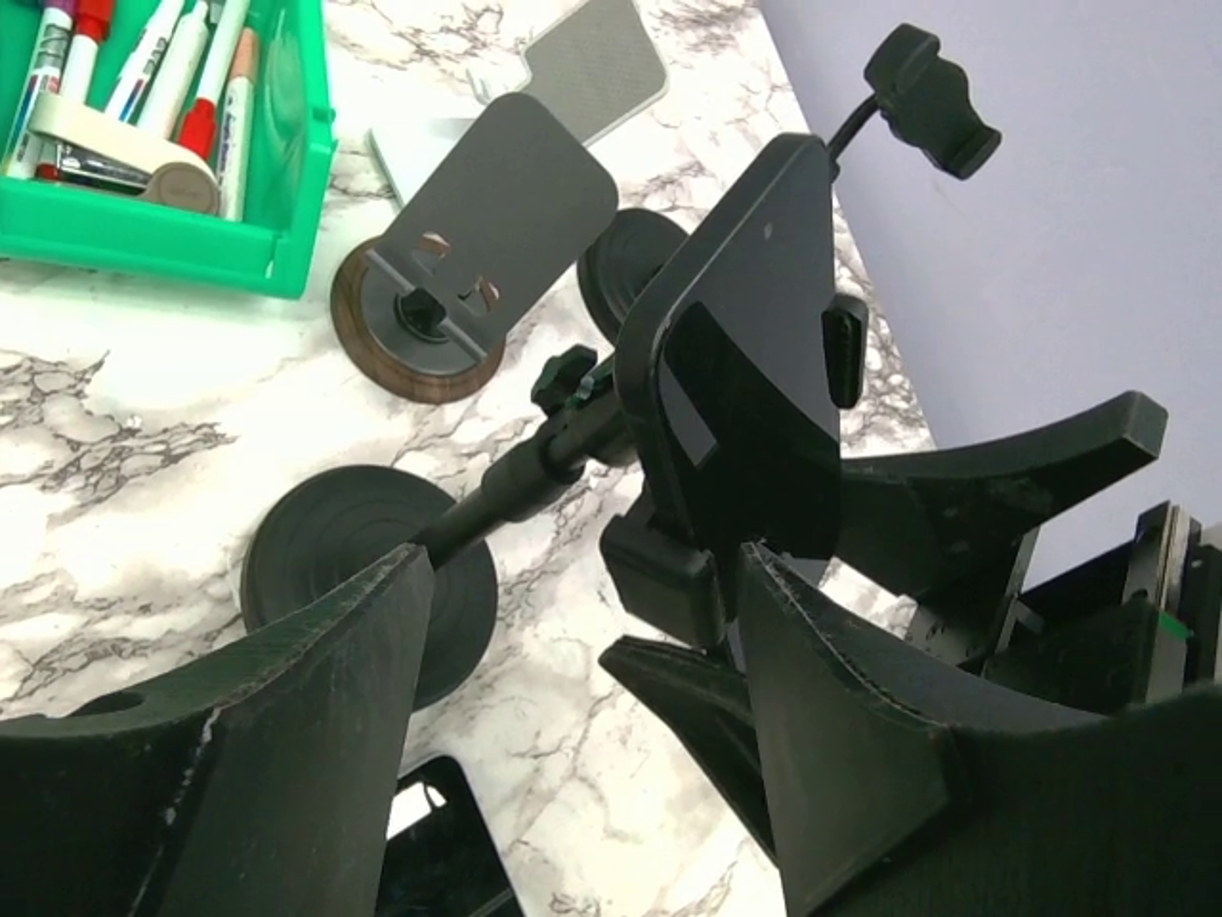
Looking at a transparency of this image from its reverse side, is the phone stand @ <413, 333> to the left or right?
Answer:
right
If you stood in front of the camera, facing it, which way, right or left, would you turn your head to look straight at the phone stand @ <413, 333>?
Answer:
right
